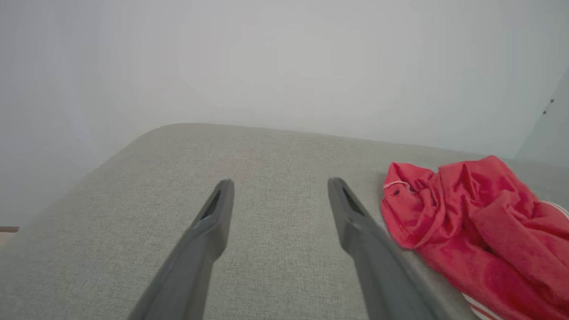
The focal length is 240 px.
**Question:** What distance is there between the surface at (350, 34) and the surface at (438, 98) in millimetres?
**Answer:** 307

**Question:** The surface at (68, 200) — depth in millimetres?
**Answer:** 292

**Question:** The surface at (28, 6) — depth in millimetres?
**Answer:** 488

**Question:** What's the depth to the surface at (451, 187) in millimetres?
**Answer:** 266

**Question:** Compare the depth of the surface at (282, 34) and the surface at (444, 223). Which is farther?
**Answer:** surface at (282, 34)

**Question:** What is the distance between the camera and the surface at (350, 34) in millimetres?
**Answer:** 557

**Question:** Can you tell if the surface at (438, 98) is more than 450mm away from the camera?
**Answer:** yes

**Question:** How far is the surface at (451, 187) away from the surface at (444, 223) in millimetres?
**Answer:** 47

